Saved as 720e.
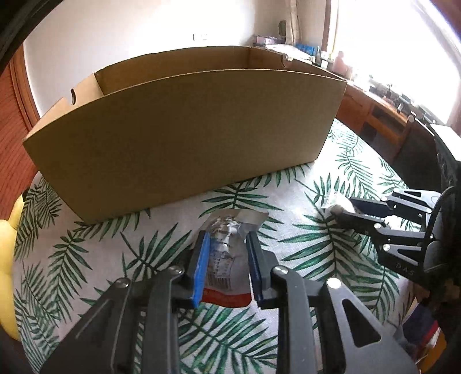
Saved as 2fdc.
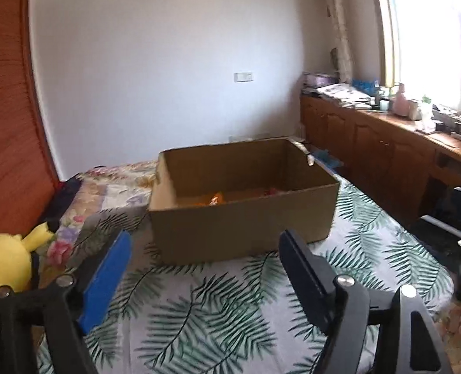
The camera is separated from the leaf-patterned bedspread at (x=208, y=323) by 11.3 inches.
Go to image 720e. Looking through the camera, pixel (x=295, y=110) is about 5.5 inches away.
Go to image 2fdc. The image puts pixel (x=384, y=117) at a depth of 52.4 inches.
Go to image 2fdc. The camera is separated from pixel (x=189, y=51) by 70.2 inches.
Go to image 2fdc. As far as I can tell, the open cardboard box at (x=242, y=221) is 13.9 inches from the camera.
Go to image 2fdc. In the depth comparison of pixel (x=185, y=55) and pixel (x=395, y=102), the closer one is pixel (x=395, y=102).
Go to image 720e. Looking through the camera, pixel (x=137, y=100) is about 3.3 inches away.
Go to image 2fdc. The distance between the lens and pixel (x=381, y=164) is 54.4 inches.
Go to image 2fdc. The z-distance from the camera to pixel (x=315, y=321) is 2.9 inches.
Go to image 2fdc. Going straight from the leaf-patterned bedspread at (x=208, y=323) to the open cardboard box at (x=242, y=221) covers 6.1 inches.
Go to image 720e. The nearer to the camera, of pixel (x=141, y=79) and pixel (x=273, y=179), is pixel (x=273, y=179).
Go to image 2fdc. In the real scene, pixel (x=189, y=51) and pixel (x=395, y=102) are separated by 67.4 inches, point to point.
